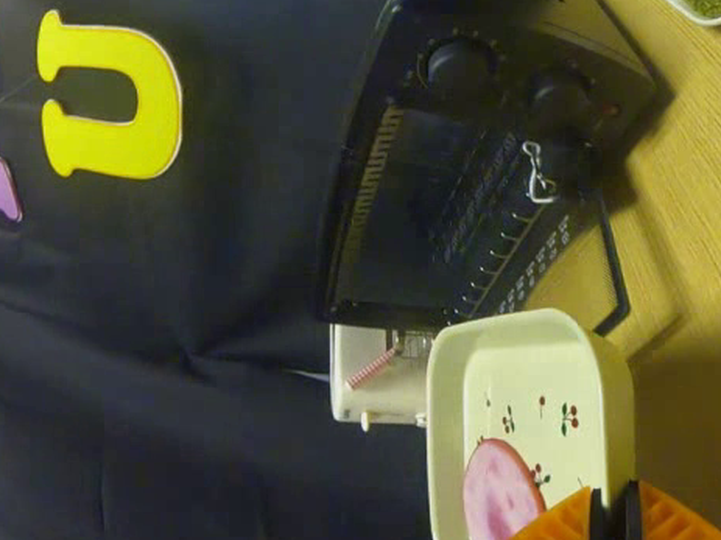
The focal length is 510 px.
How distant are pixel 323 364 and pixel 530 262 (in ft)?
2.752

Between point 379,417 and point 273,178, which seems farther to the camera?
point 273,178

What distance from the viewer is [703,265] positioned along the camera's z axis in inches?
8.15

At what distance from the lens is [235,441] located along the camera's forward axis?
1.087 metres

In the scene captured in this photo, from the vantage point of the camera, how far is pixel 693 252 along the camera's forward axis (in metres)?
0.216

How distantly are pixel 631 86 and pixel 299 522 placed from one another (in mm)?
1069

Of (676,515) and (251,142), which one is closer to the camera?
(676,515)

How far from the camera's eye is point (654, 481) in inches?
8.68

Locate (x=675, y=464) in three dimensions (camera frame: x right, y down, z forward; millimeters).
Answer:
(156, 122, 206)

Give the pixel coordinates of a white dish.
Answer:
(541, 385)

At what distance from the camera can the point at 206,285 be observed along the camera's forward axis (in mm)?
936

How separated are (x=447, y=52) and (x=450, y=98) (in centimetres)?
3.8

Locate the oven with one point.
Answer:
(478, 136)

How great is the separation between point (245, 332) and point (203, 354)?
0.173m

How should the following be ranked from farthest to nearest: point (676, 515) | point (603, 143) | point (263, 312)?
point (263, 312) → point (603, 143) → point (676, 515)

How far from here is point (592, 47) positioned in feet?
0.774

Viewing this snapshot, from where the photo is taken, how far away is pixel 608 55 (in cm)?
23.5

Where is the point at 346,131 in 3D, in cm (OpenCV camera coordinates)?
(-1.5, -9.5, 30.4)

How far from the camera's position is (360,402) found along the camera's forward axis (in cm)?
56.4
